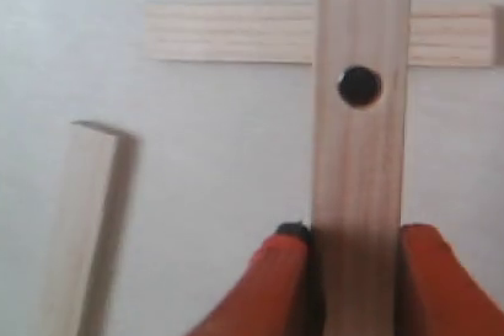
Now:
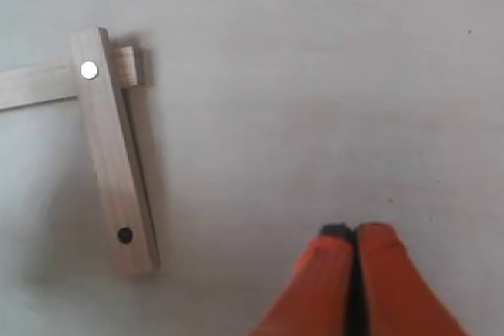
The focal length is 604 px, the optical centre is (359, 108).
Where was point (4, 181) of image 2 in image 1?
[219, 158]
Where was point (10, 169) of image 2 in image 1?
[231, 142]
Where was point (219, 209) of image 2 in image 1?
out of view
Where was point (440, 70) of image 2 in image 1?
out of view
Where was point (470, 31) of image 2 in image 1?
out of view
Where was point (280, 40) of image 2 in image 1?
out of view
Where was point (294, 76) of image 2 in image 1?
out of view
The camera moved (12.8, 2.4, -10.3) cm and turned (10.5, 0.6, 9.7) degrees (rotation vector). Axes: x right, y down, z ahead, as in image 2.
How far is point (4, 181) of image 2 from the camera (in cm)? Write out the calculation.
In image 1: (219, 158)
Lens distortion: small
Corrected for the turn = (219, 158) rotated by (-10.5, -0.6, -9.7) degrees = (228, 297)
Parallax in x = 228 - 4 = 224 px
Pixels from centre = 228 - 359 = -131 px
Depth = (focal length * move right - pixels from centre * move ahead) / parallax = (604 * 12.8 - (-131) * (-10.3)) / 224 = (7731.2 - 1349.3) / 224 = 6381.9 / 224 = 28.5 cm
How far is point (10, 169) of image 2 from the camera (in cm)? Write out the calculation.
In image 1: (231, 142)
Lens distortion: small
Corrected for the turn = (231, 142) rotated by (-10.5, -0.6, -9.7) degrees = (238, 278)
Parallax in x = 238 - 10 = 228 px
Pixels from centre = 238 - 359 = -121 px
Depth = (focal length * move right - pixels from centre * move ahead) / parallax = (604 * 12.8 - (-121) * (-10.3)) / 228 = (7731.2 - 1246.3) / 228 = 6484.9 / 228 = 28.4 cm
